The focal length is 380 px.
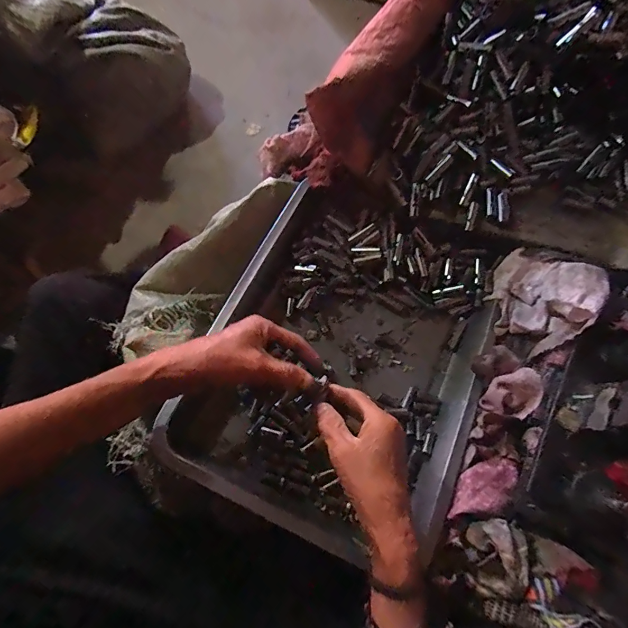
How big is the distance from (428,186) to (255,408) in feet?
1.04

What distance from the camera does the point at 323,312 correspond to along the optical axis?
0.46 meters

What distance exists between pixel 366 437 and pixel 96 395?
0.694 feet

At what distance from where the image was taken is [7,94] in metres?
0.82

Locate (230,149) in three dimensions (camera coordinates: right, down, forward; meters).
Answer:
(-0.246, -0.483, 1.128)

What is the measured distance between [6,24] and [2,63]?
0.242ft

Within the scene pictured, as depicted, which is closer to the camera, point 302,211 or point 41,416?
point 41,416

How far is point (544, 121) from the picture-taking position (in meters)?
0.45

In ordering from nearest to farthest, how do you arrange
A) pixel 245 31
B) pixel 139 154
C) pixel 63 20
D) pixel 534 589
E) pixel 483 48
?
pixel 534 589, pixel 483 48, pixel 63 20, pixel 139 154, pixel 245 31

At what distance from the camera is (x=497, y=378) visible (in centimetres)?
38.5

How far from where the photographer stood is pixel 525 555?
1.113ft

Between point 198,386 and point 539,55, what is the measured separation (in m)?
0.52

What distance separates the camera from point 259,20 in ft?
4.57

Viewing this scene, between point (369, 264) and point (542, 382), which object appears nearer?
point (542, 382)

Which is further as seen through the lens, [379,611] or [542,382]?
[542,382]

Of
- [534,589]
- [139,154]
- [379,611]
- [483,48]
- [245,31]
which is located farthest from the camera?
[245,31]

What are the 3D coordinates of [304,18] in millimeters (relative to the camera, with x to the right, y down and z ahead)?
(-33, -1053, 1370)

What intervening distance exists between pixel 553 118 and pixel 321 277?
1.086 ft

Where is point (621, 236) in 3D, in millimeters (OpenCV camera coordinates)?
(344, -87, 430)

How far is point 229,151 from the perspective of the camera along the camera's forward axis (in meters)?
1.13

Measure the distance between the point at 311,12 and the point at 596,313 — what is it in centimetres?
149.2

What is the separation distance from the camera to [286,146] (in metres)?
0.49

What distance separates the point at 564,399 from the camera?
368 millimetres
